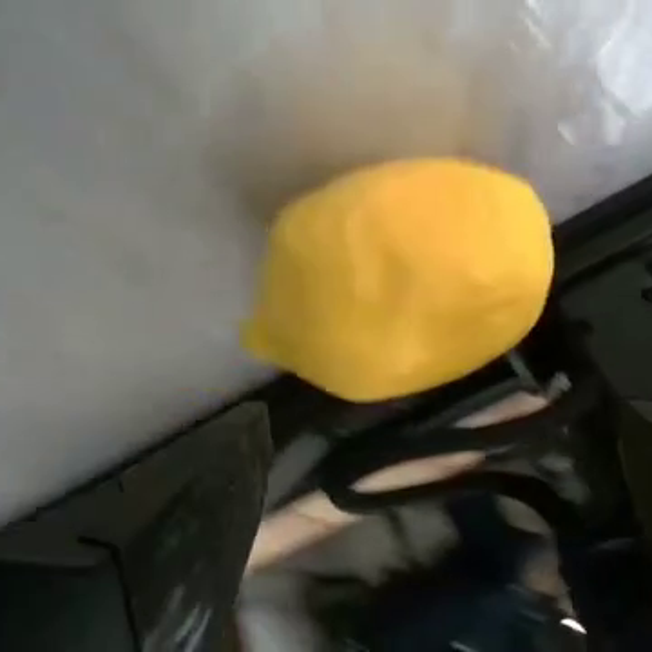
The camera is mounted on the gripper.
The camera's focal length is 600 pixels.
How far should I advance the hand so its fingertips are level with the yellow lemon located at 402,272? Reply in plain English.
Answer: The approach depth from the fingertips to the yellow lemon located at 402,272 is about 0.018 metres.
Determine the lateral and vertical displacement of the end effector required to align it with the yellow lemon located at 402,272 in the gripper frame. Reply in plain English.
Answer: The alignment correction needed for the yellow lemon located at 402,272 in the tool frame is 0.008 metres left and 0.025 metres up.
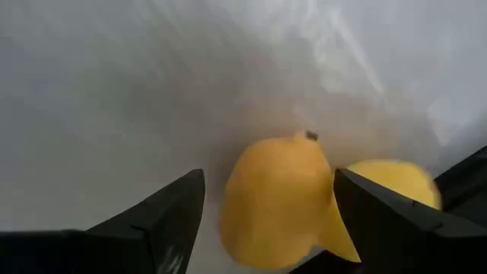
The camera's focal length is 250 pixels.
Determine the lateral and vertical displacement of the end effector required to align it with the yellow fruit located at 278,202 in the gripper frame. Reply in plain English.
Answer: The alignment correction needed for the yellow fruit located at 278,202 in the tool frame is 0.004 metres right and 0.009 metres down.
